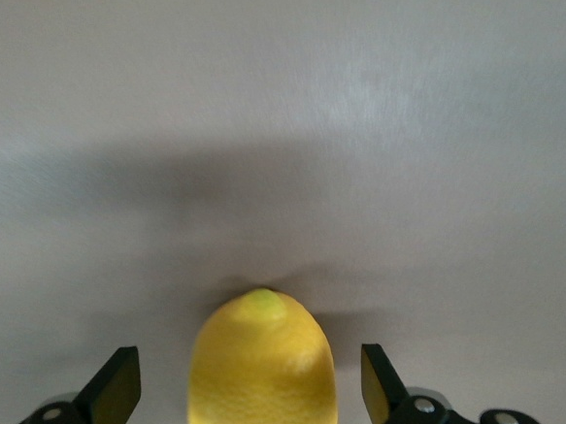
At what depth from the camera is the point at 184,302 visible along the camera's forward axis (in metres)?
0.178

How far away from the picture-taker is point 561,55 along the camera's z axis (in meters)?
0.161

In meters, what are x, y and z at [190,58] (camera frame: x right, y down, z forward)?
(-0.039, -0.065, 0.158)

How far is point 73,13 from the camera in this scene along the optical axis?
0.154 meters

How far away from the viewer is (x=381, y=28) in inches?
6.19

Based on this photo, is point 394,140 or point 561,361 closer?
point 394,140

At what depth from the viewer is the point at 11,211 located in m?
0.169

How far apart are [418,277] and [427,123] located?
7.1 cm

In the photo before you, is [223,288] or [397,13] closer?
[397,13]

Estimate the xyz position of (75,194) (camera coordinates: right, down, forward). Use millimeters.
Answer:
(-94, -8, 168)

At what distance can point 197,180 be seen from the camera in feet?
0.550

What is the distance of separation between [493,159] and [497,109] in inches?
0.86

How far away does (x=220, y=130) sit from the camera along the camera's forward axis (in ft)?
0.537

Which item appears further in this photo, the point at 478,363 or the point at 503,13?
the point at 478,363

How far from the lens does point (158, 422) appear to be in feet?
0.625

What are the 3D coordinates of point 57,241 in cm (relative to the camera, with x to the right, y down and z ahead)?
(-10.5, 1.4, 17.2)

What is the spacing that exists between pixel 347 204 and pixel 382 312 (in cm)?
5.6

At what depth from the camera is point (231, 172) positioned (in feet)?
0.549

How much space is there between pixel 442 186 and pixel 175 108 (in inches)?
4.85

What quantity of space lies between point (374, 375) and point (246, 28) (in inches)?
5.64
